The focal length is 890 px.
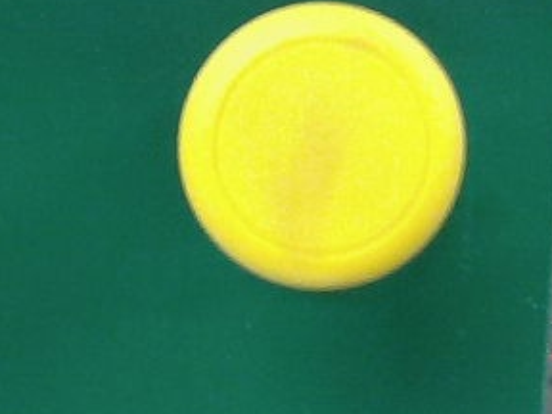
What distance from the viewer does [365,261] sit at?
152 mm

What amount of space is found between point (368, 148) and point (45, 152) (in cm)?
7.4

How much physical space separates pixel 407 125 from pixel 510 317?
6.3 centimetres

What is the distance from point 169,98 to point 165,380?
6.1 centimetres

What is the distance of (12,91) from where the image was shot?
0.185 meters

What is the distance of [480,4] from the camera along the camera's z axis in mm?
186

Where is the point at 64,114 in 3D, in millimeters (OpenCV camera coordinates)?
(-45, -20, 186)

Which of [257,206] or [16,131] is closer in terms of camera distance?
[257,206]

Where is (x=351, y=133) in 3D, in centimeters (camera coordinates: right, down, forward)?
(1.3, -1.2, 15.0)

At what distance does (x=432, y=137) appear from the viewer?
0.495ft

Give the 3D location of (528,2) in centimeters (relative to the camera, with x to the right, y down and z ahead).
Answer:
(5.2, -4.2, 18.6)

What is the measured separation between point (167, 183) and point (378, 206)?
0.182 ft

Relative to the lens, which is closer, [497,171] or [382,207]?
[382,207]

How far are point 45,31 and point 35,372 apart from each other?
0.073 meters

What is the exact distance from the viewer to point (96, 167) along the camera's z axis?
18.7cm

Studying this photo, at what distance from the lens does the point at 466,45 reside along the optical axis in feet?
0.613

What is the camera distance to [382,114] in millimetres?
150

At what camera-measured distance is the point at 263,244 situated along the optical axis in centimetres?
15.1

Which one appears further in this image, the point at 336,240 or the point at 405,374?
the point at 405,374

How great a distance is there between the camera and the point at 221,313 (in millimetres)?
191
